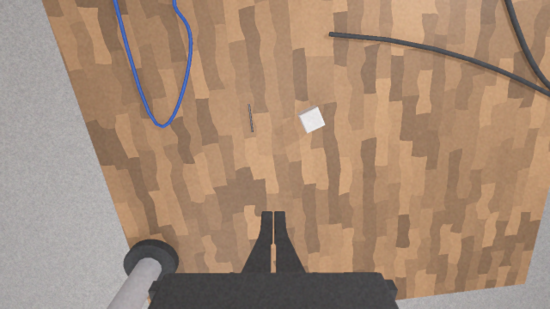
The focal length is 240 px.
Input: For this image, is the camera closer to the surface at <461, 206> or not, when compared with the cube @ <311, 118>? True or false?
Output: False
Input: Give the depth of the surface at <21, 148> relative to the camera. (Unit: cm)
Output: Depth: 125.9 centimeters.
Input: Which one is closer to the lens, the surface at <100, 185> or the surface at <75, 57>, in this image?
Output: The surface at <75, 57> is closest.
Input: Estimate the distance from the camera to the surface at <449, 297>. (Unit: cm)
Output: That's 170.7 centimeters.
